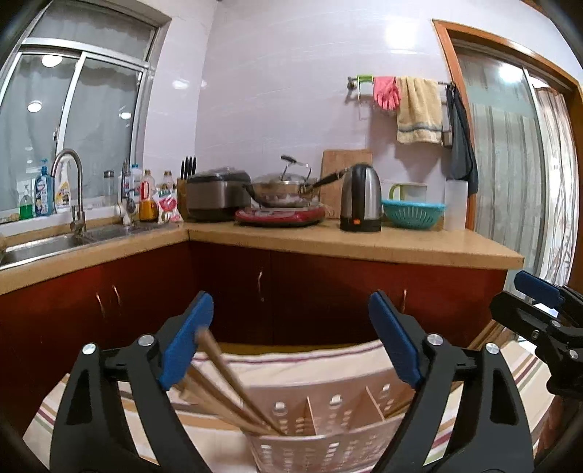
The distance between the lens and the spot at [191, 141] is 55.5 inches.
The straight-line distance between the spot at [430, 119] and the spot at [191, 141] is 59.4 inches.
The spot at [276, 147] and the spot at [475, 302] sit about 46.9 inches from each other.
